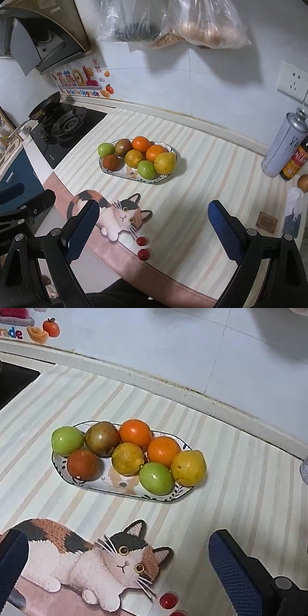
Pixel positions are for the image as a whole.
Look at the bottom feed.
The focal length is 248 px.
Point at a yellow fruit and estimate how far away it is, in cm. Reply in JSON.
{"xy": [188, 467], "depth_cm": 40.0}
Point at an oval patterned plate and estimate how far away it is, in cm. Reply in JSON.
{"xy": [115, 488], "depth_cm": 44.1}
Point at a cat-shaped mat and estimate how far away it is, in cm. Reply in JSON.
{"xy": [87, 560], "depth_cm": 37.8}
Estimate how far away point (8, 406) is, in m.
0.58
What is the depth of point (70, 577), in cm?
36.0
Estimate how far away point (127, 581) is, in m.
0.36
